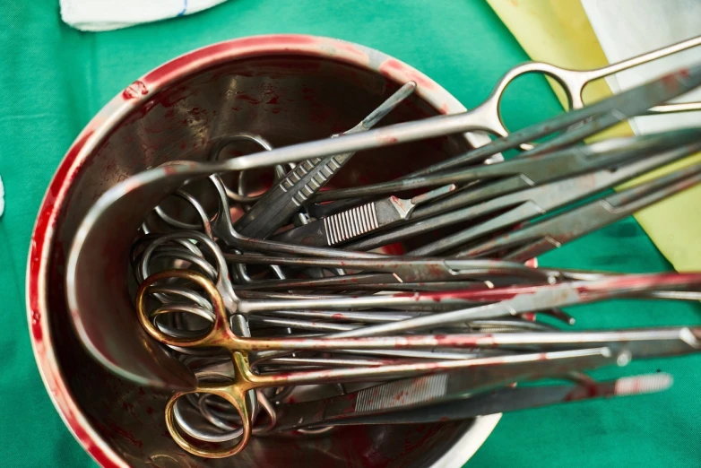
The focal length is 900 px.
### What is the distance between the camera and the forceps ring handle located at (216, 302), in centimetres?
29 centimetres.

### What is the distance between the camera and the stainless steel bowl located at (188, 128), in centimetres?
32 centimetres.

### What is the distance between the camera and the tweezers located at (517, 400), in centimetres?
27 centimetres.

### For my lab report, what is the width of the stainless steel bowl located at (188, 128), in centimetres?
17 centimetres.

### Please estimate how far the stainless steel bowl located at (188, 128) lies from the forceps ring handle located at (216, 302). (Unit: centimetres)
7 centimetres.

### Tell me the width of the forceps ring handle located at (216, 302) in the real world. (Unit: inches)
1 inch.

